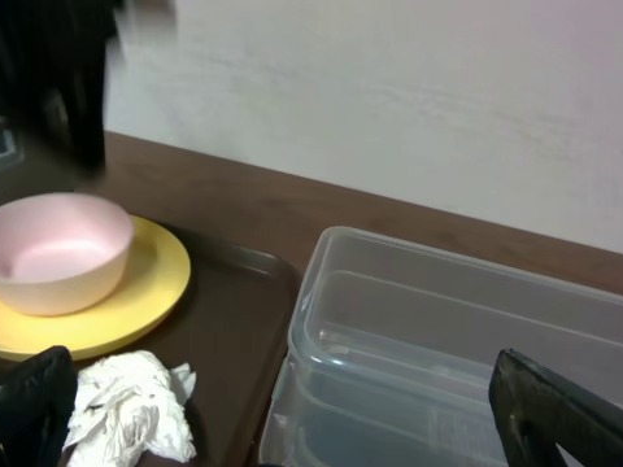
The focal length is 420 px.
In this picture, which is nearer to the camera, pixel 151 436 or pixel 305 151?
pixel 151 436

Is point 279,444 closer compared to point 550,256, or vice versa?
point 279,444

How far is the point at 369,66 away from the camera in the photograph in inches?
21.04

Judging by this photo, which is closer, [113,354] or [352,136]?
[113,354]

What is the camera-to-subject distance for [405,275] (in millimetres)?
302

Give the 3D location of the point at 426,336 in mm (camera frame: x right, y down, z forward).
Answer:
(88, 80, 333)

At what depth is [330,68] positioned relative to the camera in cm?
54.3

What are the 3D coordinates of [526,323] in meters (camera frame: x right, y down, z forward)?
(0.149, 0.063, 0.305)

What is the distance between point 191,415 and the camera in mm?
254

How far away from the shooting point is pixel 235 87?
574 mm

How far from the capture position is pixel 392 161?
22.97 inches

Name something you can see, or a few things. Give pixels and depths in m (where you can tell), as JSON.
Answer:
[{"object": "napkin", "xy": [133, 409], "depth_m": 0.223}, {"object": "tub", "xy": [489, 350]}]

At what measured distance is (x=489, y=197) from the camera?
58.3 centimetres

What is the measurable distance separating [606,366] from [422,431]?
18.3cm

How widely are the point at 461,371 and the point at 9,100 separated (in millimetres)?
344

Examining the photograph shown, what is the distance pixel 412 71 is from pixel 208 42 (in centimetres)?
26.9

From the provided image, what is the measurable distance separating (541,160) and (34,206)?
0.57m

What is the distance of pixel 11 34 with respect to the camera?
0.17 m
